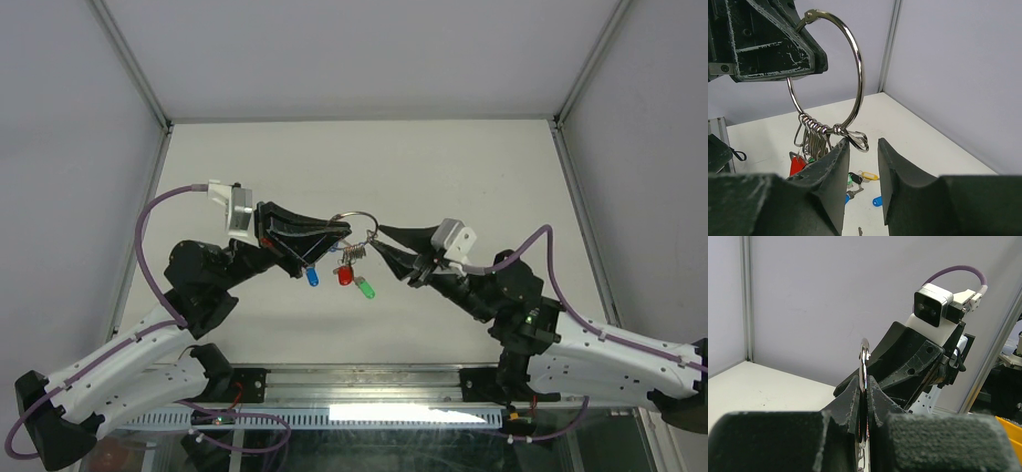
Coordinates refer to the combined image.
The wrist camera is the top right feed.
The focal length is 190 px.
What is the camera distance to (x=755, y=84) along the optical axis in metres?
0.689

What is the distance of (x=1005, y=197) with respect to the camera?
0.105ft

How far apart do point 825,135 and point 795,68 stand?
0.187ft

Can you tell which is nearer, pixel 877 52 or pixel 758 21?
pixel 758 21

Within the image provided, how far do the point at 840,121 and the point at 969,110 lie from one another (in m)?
0.484

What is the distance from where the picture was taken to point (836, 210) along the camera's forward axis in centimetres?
8.2

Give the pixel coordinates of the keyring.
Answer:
(860, 73)

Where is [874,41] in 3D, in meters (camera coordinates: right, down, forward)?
(0.041, -0.359, 0.880)

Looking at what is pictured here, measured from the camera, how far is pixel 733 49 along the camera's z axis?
162mm

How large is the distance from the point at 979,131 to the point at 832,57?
2.096 feet

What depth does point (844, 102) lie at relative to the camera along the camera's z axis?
2.885ft

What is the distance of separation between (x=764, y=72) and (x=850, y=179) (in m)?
0.428

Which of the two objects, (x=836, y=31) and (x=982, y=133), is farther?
(x=836, y=31)

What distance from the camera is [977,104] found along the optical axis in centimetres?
66.2

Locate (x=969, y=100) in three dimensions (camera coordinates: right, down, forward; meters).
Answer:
(0.373, -0.068, 0.682)

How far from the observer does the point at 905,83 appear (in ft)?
2.994

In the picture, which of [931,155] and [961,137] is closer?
[931,155]

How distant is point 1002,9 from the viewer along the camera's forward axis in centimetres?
54.1
